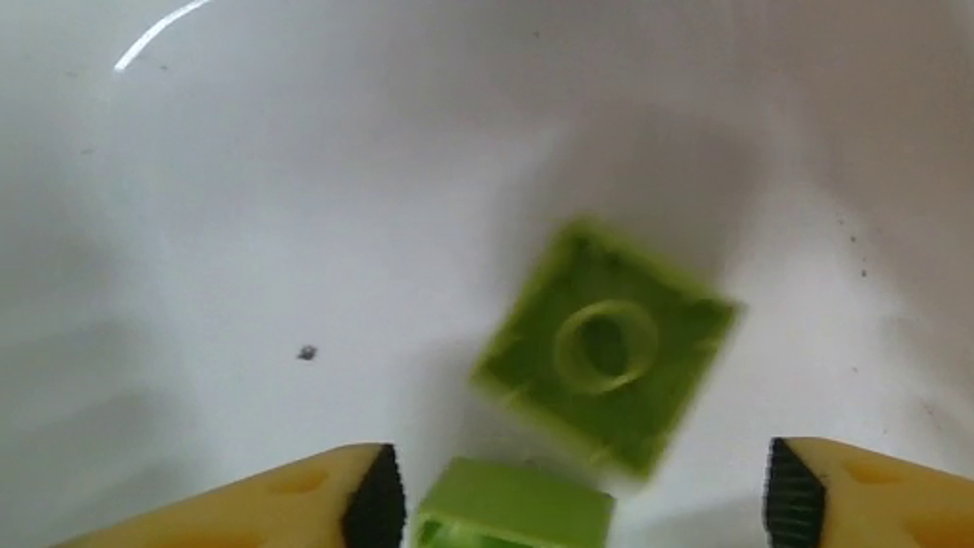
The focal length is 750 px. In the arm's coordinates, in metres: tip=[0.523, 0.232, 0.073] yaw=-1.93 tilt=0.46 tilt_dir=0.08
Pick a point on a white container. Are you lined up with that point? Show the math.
White container: at (338, 10)
Where the gripper would land: (620, 403)
Gap right in the image ~ -0.055 m
Gap up in the image ~ 0.069 m
Image right, in the arm's axes = (cos(yaw), sin(yaw)) = (cos(-1.93), sin(-1.93)) = (-0.352, -0.936)
Image up, in the arm's axes = (-sin(yaw), cos(yaw)) = (0.936, -0.352)
Move = gap right * image right + gap up * image up = -0.055 * (-0.352, -0.936) + 0.069 * (0.936, -0.352) = (0.084, 0.027) m
Goal = tip + move = (0.523, 0.232) + (0.084, 0.027) = (0.607, 0.259) m
Distance to move = sqrt(0.084**2 + 0.027**2) = 0.088 m
Lined up (within 0.02 m)? 0.088 >= 0.02, so no
